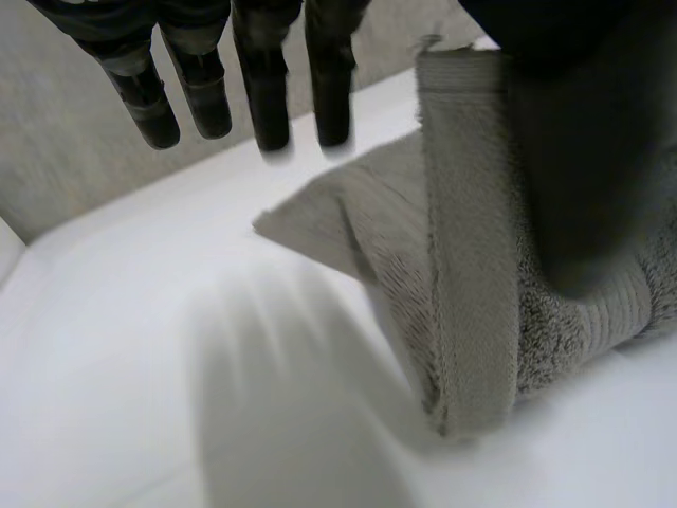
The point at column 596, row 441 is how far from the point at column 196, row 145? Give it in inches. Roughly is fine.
25 inches.
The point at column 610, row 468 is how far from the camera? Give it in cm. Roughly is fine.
14 centimetres.
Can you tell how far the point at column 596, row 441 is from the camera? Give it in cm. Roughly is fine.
15 centimetres.
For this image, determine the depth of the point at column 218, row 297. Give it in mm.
292 millimetres.
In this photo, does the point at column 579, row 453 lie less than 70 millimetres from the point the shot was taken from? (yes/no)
No.
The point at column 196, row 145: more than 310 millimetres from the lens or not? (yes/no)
Yes.
